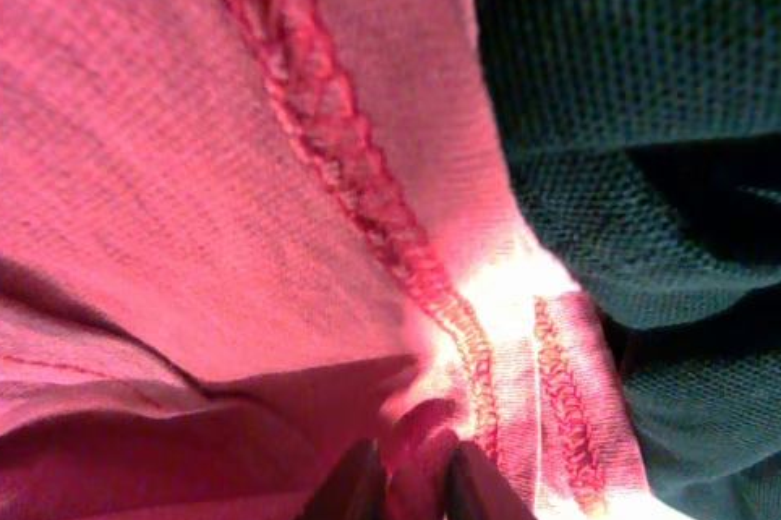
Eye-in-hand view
Would the jaws have to travel up or down in the wrist-cam image to be aimed directly at the fabric @ (715, 107)?
=> In the gripper's camera frame, the direction toward the fabric @ (715, 107) is up.
Would the jaws have to travel up or down in the wrist-cam image to be aimed directly at the cloth @ (232, 281)?
=> In the gripper's camera frame, the direction toward the cloth @ (232, 281) is up.
quick check: the fabric @ (715, 107) left or right of the tool tip
=> Relative to the end effector, the fabric @ (715, 107) falls on the right.
To get my fingers lined up with the cloth @ (232, 281), which way and how far do I move sideways in cm?
=> Centering the tool tip on the cloth @ (232, 281) calls for a sideways translation of 2.2 centimeters to the left.
